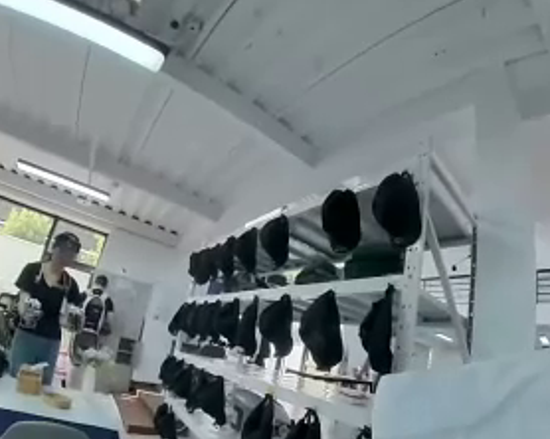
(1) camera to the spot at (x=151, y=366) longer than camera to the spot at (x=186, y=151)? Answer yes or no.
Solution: yes
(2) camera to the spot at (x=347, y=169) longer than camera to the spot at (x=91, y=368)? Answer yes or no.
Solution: yes
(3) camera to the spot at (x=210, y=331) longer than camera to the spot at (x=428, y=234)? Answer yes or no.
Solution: yes
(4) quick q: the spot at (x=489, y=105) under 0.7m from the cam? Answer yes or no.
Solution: no
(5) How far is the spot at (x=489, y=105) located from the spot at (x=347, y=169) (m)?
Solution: ~1.10m
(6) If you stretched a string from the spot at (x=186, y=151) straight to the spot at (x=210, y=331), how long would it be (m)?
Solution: ~2.08m
